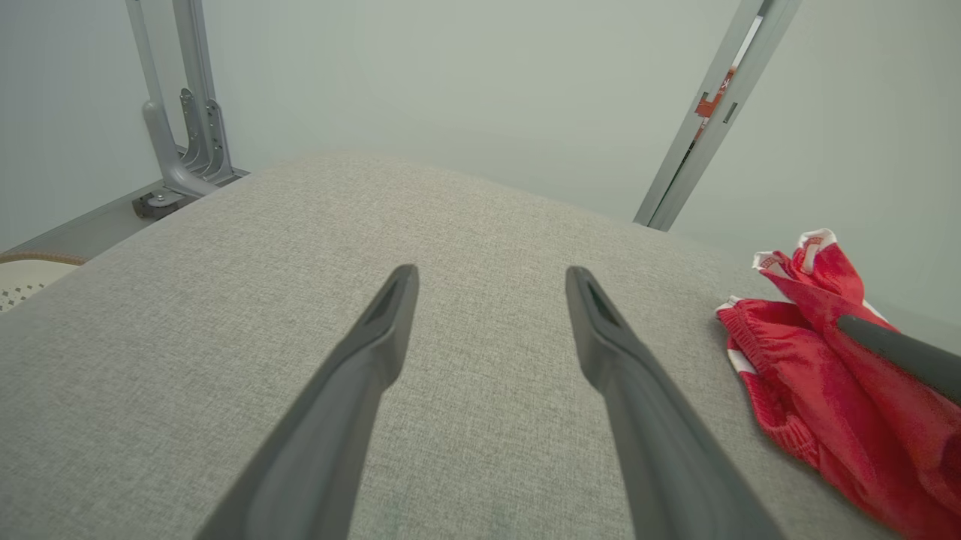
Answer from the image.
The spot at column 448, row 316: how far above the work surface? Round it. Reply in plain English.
Its height is 0 centimeters.

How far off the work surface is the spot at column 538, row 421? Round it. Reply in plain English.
It's 0 centimeters up.

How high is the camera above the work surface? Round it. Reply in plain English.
The camera is at 19 centimeters.

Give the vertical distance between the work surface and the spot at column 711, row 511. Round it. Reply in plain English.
Its height is 14 centimeters.

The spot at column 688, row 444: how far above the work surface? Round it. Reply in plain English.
It's 14 centimeters up.

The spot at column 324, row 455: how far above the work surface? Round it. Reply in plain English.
It's 13 centimeters up.

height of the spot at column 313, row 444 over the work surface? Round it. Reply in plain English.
It's 13 centimeters up.

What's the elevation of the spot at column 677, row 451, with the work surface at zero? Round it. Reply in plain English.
Its height is 14 centimeters.

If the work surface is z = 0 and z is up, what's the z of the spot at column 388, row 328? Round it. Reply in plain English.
It's 12 centimeters up.

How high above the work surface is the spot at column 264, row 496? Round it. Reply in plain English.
Its height is 13 centimeters.

